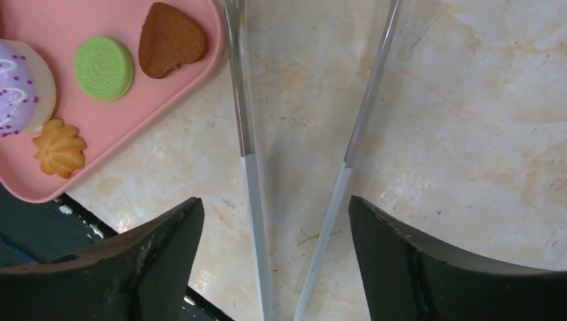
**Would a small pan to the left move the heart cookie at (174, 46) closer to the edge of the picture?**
no

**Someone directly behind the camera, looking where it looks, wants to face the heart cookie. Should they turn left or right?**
left

